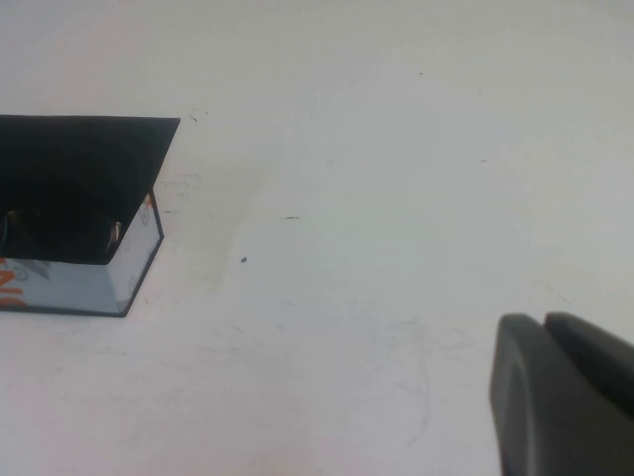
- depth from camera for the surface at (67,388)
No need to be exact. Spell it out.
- Twenty-eight centimetres
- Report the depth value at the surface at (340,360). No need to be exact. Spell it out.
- Twenty-eight centimetres
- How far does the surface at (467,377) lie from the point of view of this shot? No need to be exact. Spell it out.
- Twenty-seven centimetres
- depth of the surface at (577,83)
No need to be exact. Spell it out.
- Fifty centimetres
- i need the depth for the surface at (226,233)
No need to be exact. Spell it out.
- Thirty-seven centimetres
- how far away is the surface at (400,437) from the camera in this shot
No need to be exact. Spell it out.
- Twenty-five centimetres
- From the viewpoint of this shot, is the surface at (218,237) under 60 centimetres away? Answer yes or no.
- Yes
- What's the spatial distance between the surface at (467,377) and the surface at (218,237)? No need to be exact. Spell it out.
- Seventeen centimetres
